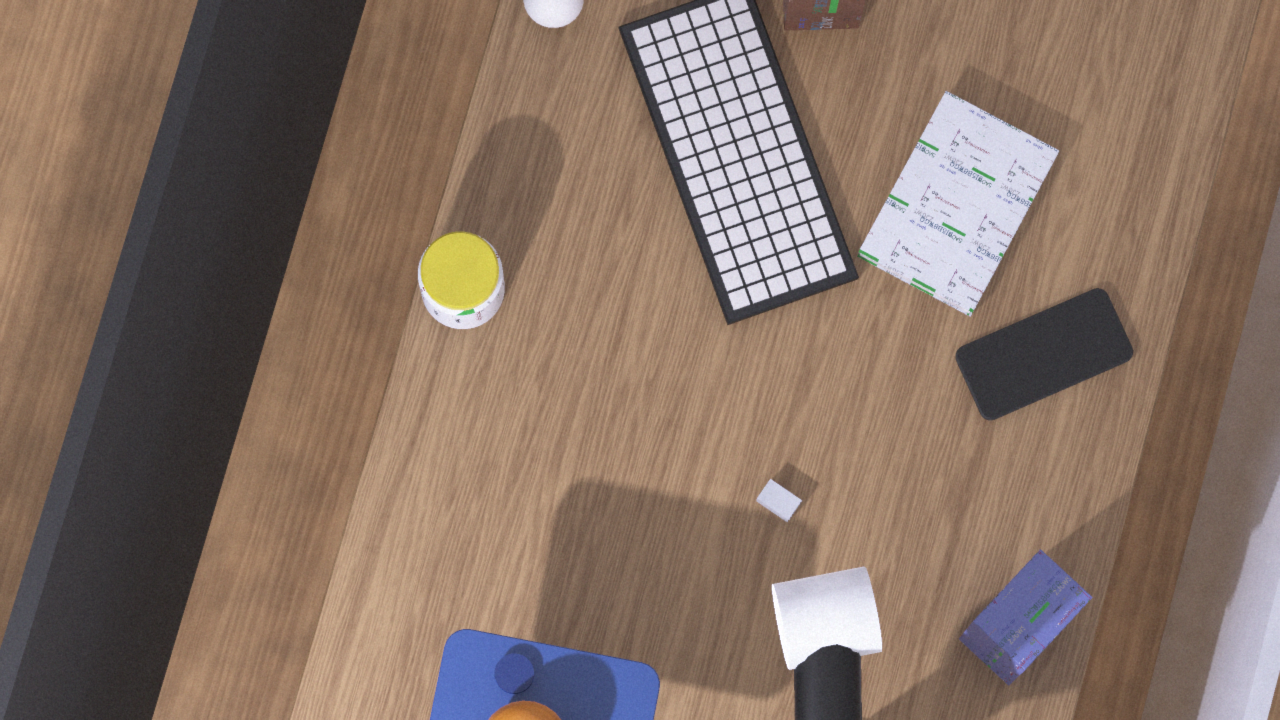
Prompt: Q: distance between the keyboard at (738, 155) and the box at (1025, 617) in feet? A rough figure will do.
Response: 2 ft.

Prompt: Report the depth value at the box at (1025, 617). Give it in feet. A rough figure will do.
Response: 12 ft.

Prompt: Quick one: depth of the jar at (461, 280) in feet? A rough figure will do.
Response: 13 ft.

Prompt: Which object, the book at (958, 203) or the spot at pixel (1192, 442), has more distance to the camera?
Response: The spot at pixel (1192, 442).

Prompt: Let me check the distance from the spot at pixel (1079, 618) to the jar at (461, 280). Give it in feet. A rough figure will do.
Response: 2 ft.

